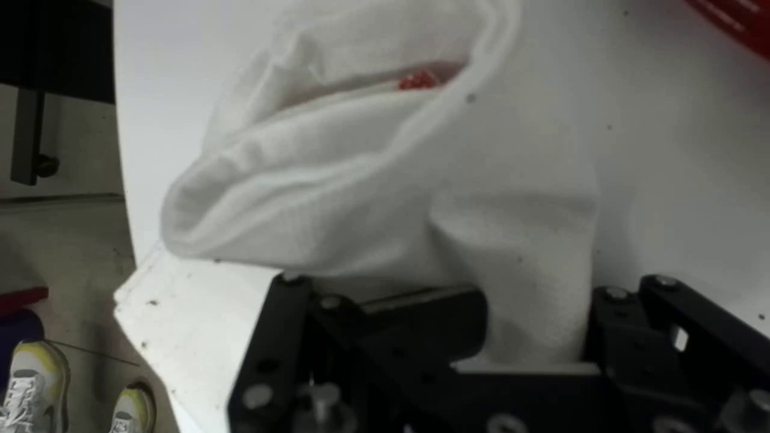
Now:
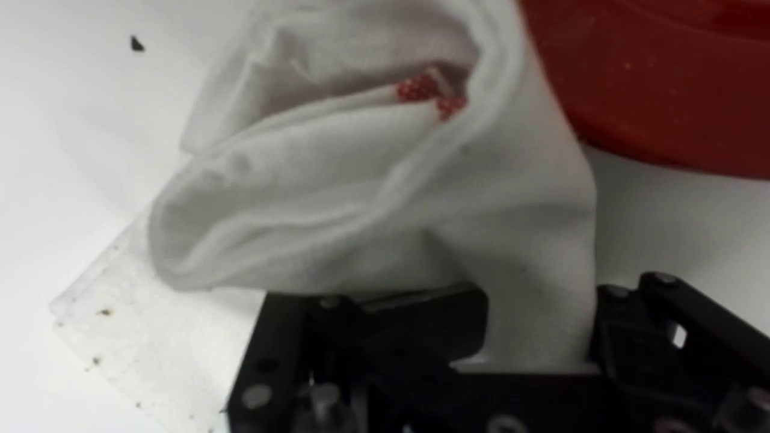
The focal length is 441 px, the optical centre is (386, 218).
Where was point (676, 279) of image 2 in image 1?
on the gripper
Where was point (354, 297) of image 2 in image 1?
moved
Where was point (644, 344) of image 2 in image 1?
on the gripper
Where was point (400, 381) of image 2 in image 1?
on the gripper
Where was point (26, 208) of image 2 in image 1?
hidden
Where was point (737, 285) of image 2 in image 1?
out of view
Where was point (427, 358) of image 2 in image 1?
on the gripper
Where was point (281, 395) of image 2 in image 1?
on the gripper
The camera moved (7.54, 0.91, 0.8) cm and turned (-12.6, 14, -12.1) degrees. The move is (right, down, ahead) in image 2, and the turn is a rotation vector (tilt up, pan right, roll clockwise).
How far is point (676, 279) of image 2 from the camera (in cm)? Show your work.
Same point in image 1: it moves with the camera, so can't triangulate
Estimated depth: about 13.1 cm
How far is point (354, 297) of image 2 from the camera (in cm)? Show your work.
Same point in image 1: it moved, so can't triangulate
Estimated depth: about 13.3 cm
